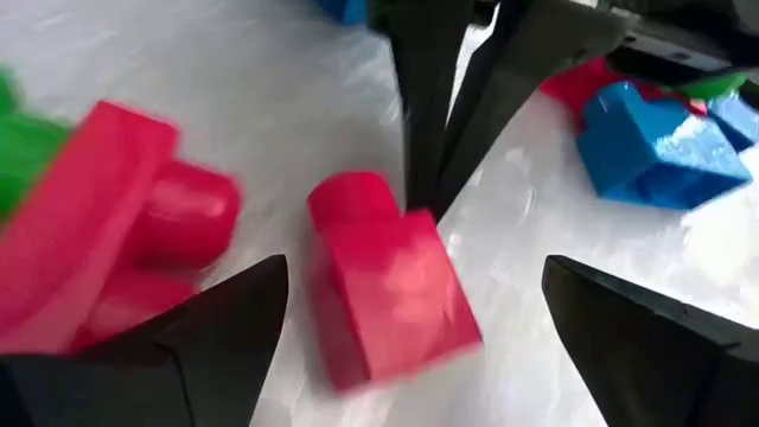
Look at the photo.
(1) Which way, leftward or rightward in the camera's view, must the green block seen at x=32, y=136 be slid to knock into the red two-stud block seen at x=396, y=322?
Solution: Rightward
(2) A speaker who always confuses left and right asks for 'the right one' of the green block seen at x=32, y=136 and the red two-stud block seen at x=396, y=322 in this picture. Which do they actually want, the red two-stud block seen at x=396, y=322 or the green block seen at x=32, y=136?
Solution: The green block
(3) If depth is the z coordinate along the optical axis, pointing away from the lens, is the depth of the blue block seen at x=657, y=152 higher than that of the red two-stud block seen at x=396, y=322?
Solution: Yes
